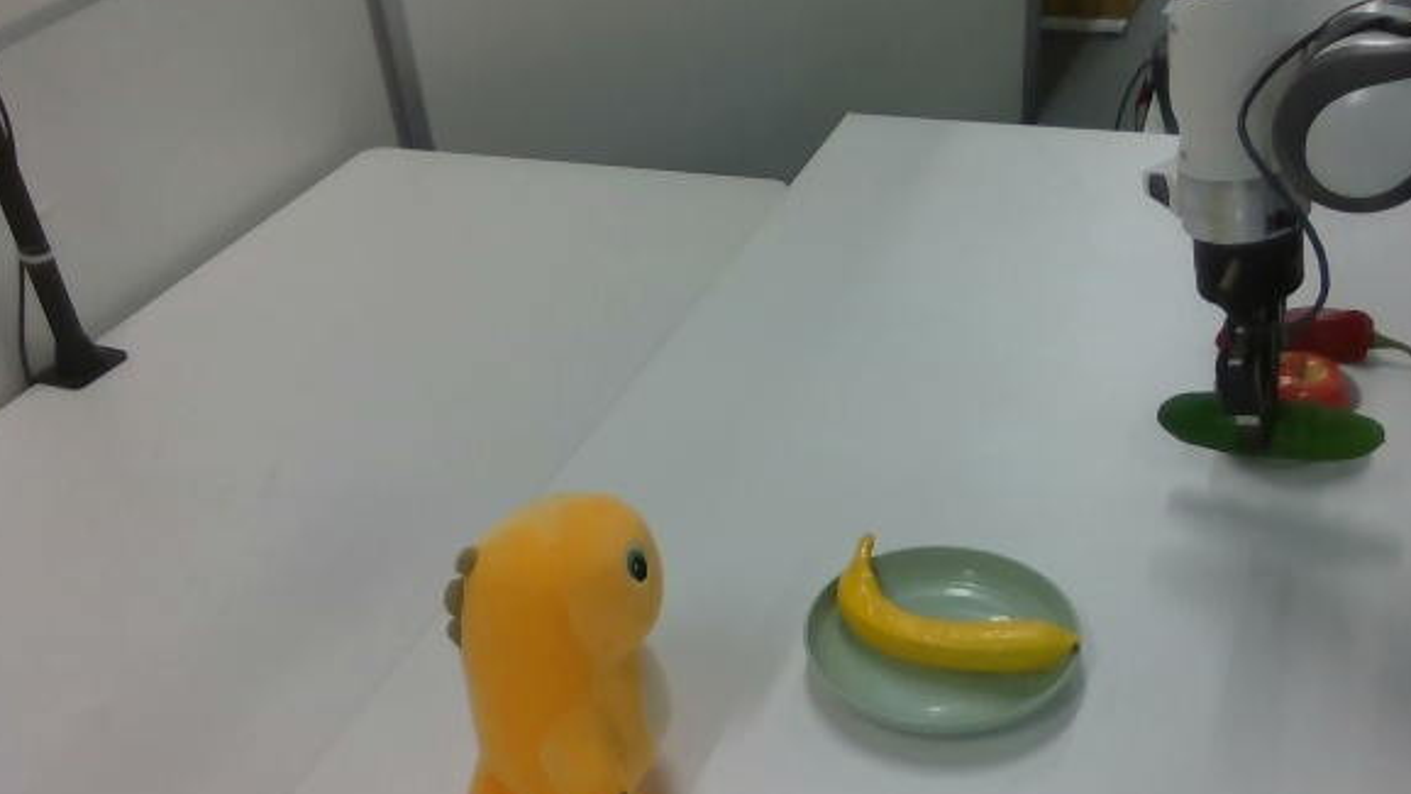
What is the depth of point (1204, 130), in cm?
99.6
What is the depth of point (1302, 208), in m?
1.03
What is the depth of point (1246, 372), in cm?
106.3
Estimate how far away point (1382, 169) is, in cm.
87.8
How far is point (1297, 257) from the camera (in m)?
1.05
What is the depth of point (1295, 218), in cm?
102.6
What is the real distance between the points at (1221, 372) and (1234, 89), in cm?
20.4
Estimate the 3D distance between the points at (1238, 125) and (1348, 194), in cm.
11.3
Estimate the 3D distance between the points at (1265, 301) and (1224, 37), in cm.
19.8
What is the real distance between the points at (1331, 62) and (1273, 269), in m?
0.19
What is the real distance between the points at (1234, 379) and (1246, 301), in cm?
5.6
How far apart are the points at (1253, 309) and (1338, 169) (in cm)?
18.7
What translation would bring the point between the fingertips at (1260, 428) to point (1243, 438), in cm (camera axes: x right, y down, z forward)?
-2.3, 0.9, -2.9
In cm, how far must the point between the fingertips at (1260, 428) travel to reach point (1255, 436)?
3.8
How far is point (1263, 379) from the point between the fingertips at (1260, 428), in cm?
7.1
